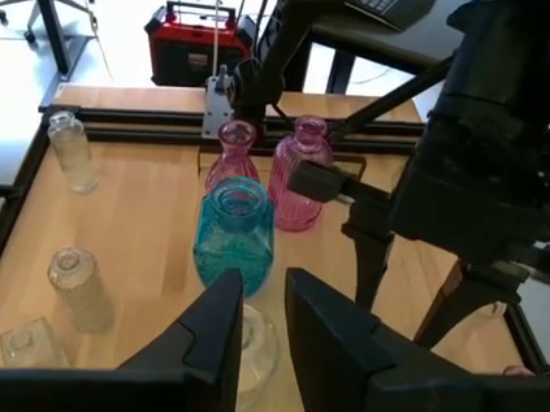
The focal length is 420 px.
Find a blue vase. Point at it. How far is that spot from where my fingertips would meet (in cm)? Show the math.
Where the fingertips would meet: at (261, 284), depth ≈ 11.0 cm
Blue vase: at (234, 234), depth ≈ 33.7 cm
Forward = object depth − fingertip depth = 33.7 − 11.0 = 22.7 cm
Right of the fingertips ≈ 0.0 cm
Down from the fingertips ≈ 0.0 cm
Straight-line distance = √(forward² + right² + down²) = √(22.7² + 0.0² + 0.0²) = 22.7 cm
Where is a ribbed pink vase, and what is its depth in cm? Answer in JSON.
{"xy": [303, 146], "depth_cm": 40.6}
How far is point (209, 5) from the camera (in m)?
2.105
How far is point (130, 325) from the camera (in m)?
0.549
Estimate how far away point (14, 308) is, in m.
0.557
